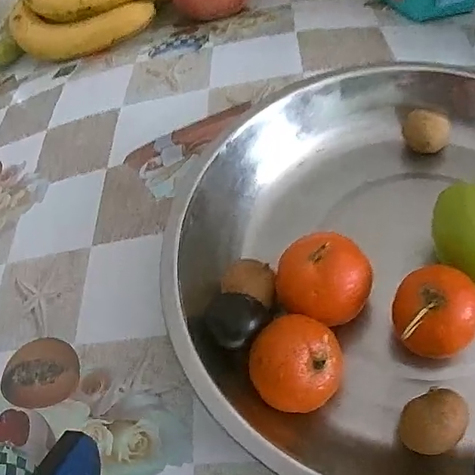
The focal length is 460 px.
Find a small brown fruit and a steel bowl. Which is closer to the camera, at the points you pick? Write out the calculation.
Small brown fruit: pixel (435, 418), depth ≈ 15.7 cm
Steel bowl: pixel (322, 155), depth ≈ 24.5 cm
Comparison: 15.7 < 24.5
Answer: small brown fruit
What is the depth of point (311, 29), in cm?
31.5
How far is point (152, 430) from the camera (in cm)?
19.1
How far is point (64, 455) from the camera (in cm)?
9.1
